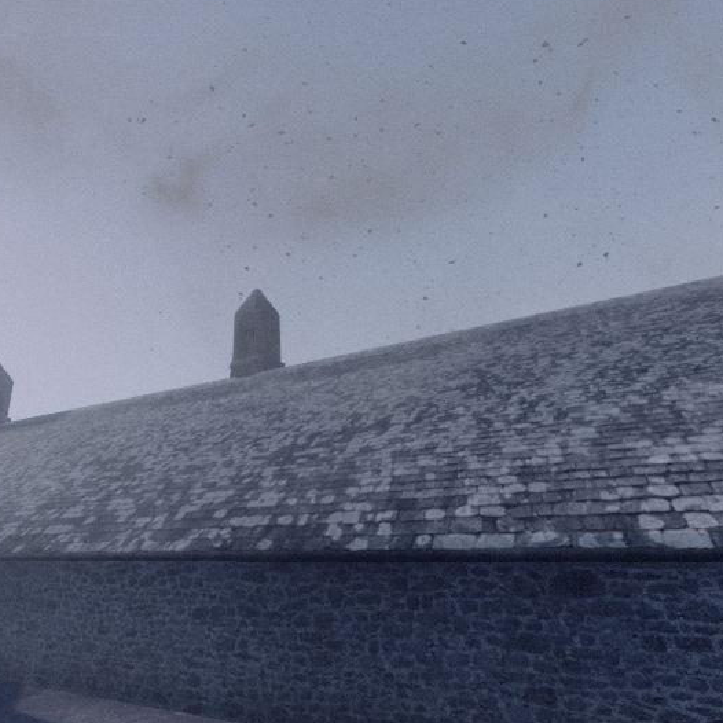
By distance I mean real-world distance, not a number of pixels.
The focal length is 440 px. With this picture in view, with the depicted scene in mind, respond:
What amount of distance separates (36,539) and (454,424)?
37.5ft

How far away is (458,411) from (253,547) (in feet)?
17.8

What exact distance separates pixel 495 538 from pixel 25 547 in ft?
39.5

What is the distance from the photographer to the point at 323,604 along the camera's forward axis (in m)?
7.66

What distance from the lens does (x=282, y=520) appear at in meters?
8.92

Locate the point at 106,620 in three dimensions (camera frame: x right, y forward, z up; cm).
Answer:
(-571, 960, -584)

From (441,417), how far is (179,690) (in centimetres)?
780

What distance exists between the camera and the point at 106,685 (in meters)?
9.13

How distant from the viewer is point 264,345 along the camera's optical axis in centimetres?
1837

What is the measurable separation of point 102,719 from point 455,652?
22.8ft

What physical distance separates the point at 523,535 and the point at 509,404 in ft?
12.4

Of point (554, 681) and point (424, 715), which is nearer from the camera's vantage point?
point (554, 681)

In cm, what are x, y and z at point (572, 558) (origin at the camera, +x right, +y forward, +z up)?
(300, 619, -283)

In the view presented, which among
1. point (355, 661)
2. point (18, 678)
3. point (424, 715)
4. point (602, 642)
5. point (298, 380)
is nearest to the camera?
point (602, 642)

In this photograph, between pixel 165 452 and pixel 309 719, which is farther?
pixel 165 452

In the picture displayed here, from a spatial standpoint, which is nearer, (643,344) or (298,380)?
(643,344)

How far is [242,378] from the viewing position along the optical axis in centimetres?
1813

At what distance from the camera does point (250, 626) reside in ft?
26.6

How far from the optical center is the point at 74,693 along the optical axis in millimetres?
9389

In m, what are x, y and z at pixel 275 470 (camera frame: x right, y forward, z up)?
(-2.13, 10.77, -2.75)

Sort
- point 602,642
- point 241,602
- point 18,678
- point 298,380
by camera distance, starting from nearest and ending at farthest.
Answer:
point 602,642, point 241,602, point 18,678, point 298,380

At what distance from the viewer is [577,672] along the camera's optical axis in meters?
5.93

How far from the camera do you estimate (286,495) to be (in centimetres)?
963
